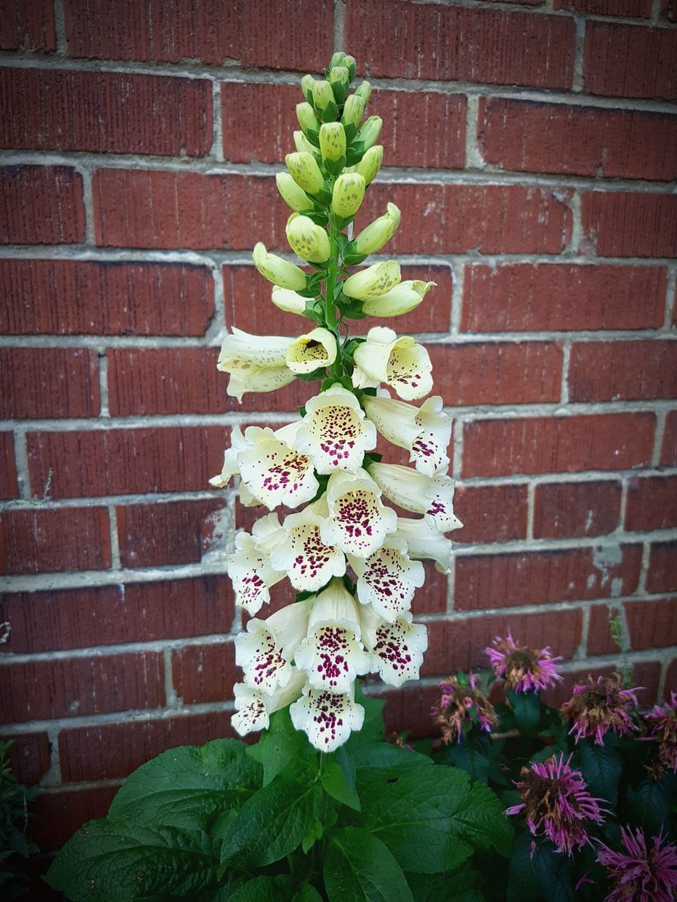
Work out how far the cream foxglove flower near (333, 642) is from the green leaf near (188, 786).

~159 mm

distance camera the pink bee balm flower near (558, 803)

Approximately 538 mm.

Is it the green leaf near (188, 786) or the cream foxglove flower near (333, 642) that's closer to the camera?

The cream foxglove flower is closer to the camera.

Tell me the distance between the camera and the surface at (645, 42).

The camera is 669 mm from the surface at (645, 42).

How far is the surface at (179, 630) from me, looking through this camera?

I'd estimate 681 mm.

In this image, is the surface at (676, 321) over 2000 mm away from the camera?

nope

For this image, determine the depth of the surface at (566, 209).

681 mm, roughly.

